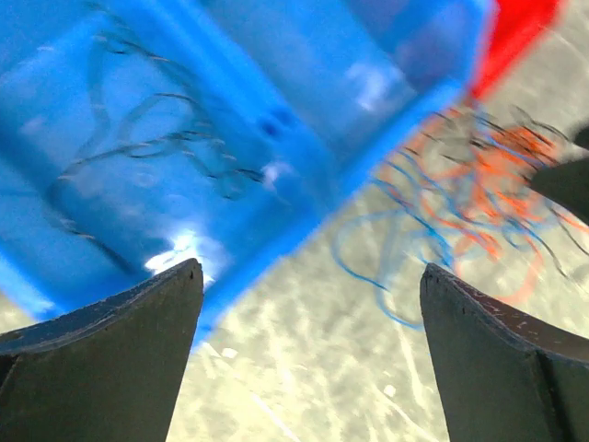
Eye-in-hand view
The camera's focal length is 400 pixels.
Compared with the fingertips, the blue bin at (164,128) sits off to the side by 11.9 centimetres left.
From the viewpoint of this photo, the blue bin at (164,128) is 29.8 centimetres away.
